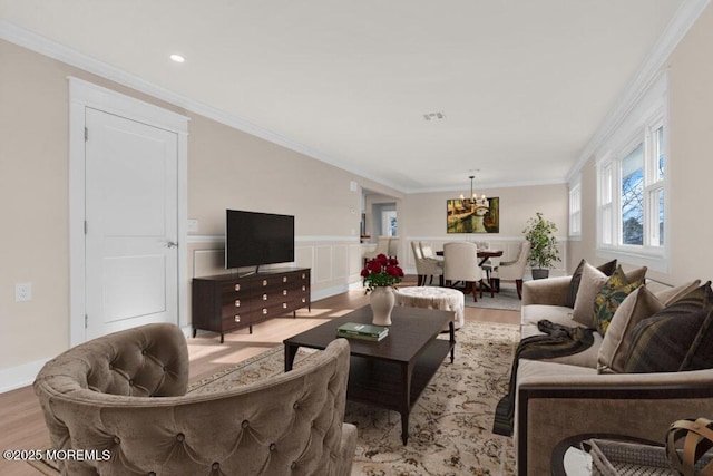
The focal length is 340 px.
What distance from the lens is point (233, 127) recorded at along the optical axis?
4.04 meters

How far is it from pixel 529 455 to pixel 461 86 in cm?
294

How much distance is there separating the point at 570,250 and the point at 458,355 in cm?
551

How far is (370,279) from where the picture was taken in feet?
7.74

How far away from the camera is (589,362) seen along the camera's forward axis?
1.69 meters

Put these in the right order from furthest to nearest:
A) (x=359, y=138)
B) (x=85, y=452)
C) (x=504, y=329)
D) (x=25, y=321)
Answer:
1. (x=359, y=138)
2. (x=504, y=329)
3. (x=25, y=321)
4. (x=85, y=452)

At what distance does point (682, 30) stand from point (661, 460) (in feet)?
8.89

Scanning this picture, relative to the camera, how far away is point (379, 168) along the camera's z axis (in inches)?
267

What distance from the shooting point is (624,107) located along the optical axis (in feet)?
10.8

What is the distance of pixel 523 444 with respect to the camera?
114cm

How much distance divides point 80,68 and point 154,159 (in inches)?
33.2

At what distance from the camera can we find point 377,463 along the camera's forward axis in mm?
1601

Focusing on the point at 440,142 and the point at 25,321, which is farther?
the point at 440,142

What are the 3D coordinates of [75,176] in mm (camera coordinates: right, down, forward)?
(-2185, -476, 2666)

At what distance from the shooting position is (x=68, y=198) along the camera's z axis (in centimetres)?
264

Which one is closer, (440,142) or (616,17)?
(616,17)

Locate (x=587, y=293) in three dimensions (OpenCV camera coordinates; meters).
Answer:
(1.64, 0.40, 2.44)

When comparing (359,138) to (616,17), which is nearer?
(616,17)

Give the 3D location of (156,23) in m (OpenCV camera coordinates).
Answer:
(-1.31, -1.40, 2.25)

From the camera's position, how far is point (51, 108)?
2.55 m

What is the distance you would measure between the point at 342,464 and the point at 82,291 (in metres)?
2.80

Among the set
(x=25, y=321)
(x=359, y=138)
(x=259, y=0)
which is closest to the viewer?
(x=259, y=0)

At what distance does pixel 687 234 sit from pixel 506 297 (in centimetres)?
404
